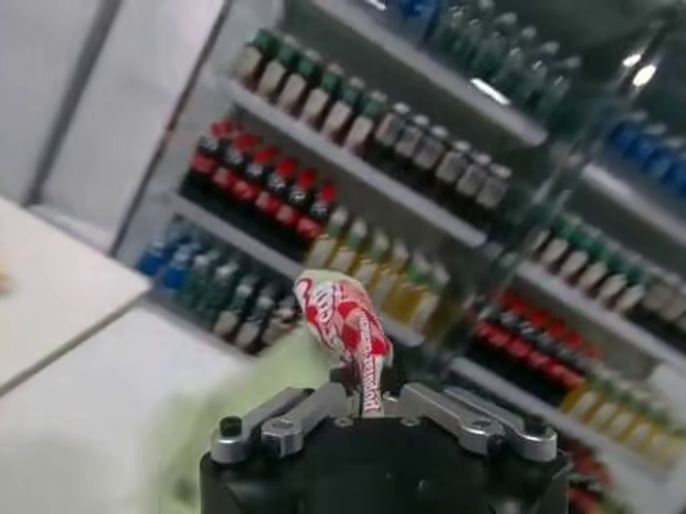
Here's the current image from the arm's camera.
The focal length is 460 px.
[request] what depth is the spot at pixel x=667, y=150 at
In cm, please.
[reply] 140.4 cm
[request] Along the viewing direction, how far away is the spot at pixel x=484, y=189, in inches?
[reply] 55.1 in
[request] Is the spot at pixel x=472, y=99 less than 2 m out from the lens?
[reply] yep
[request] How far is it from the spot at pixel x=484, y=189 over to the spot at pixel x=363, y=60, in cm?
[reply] 60.4 cm
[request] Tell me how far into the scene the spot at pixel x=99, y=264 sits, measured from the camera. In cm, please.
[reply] 62.1 cm
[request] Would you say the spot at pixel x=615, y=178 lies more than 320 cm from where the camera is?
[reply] nope
